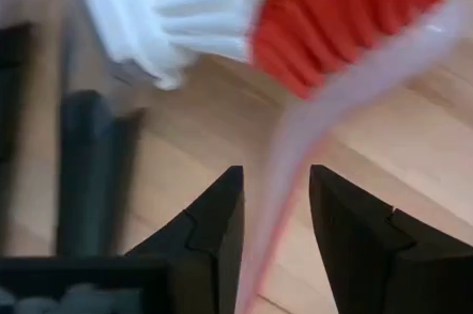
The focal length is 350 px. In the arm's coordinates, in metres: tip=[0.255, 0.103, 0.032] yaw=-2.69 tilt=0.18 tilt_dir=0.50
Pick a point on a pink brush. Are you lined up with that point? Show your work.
Pink brush: at (332, 95)
Spot straight below the gripper: (294, 140)
Gap right in the picture ≈ 0.014 m
Gap up in the picture ≈ 0.020 m
Picture right, in the arm's axes = (cos(yaw), sin(yaw)) = (cos(-2.69), sin(-2.69)) = (-0.900, -0.436)
Picture up, in the arm's axes = (-sin(yaw), cos(yaw)) = (0.436, -0.900)
Move = gap right × picture right + gap up × picture up = 0.014 × (-0.900, -0.436) + 0.020 × (0.436, -0.900) = (-0.004, -0.024) m
Goal = tip + move = (0.255, 0.103) + (-0.004, -0.024) = (0.251, 0.079) m
Distance to move = √((-0.004)² + (-0.024)²) = 0.024 m
Lined up (within 0.02 m)? 0.024 ≥ 0.02, so no
